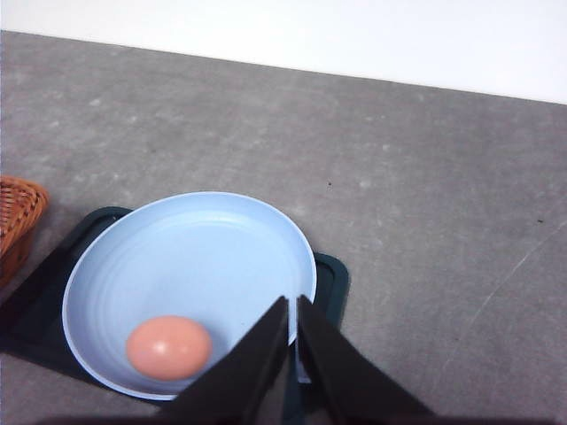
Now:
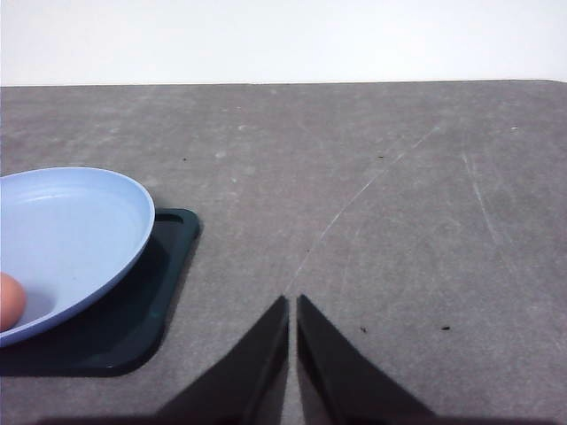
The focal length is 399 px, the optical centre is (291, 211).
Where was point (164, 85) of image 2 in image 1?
[306, 71]
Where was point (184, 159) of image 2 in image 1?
[330, 184]
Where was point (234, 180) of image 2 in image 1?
[379, 222]
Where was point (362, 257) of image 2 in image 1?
[514, 362]
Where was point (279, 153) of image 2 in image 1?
[426, 193]
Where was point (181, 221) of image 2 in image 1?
[332, 274]
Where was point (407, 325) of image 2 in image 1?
out of view
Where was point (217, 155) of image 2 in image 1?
[362, 184]
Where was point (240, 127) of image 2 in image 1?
[384, 147]
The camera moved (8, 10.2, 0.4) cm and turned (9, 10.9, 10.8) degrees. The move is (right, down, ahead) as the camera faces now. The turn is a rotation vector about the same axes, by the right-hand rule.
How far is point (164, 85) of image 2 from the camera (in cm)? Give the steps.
Same point in image 1: (306, 71)
Lens distortion: small
Without the rotation = (306, 71) rotated by (-9, -10.9, -10.8) degrees = (211, 143)
Disparity in y = 143 - 85 = 58 px
Pixels from centre = 143 - 211 = -68 px
Depth = (focal length · move down - pixels from centre · move ahead) / disparity = (399 · 10.2 - (-68) · 0.4) / 58 = (4069.8 - (-27.2)) / 58 = 4097 / 58 = 70.6 cm
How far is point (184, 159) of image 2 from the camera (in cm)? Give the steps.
Same point in image 1: (330, 184)
Lens distortion: small
Without the rotation = (330, 184) rotated by (-9, -10.9, -10.8) degrees = (254, 247)
Disparity in y = 247 - 159 = 88 px
Pixels from centre = 247 - 211 = 36 px
Depth = (focal length · move down - pixels from centre · move ahead) / disparity = (399 · 10.2 - 36 · 0.4) / 88 = (4069.8 - 14.4) / 88 = 4055.4 / 88 = 46.1 cm
